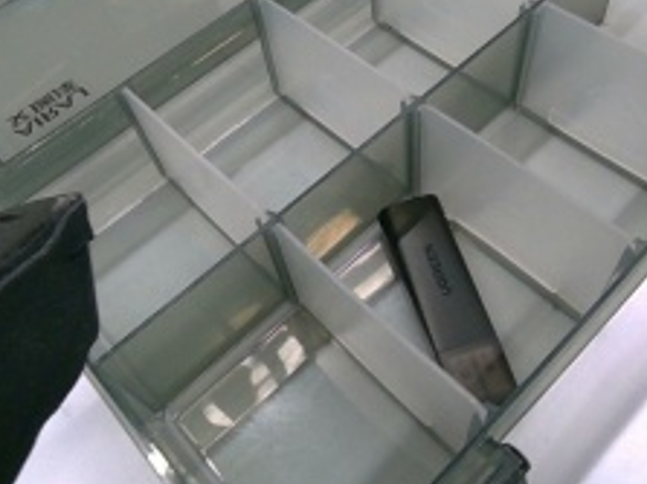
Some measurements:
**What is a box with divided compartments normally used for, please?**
It is normally used for storing small items and keeping them sorted.

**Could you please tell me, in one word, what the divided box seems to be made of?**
Plastic

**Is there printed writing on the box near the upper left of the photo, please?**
Yes, there is.

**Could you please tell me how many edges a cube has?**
Twelve edges

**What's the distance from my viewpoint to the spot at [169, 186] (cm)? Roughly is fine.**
The spot at [169, 186] sits about 20 cm away.

